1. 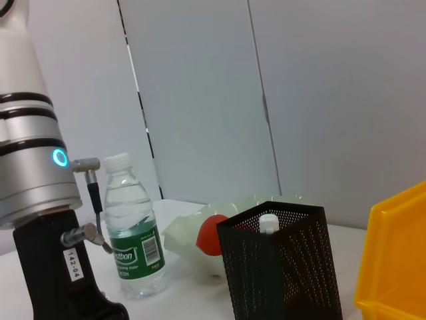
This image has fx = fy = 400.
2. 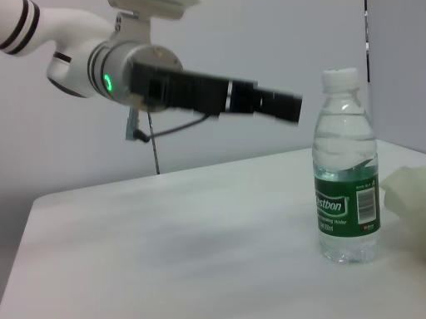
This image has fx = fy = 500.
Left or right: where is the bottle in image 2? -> right
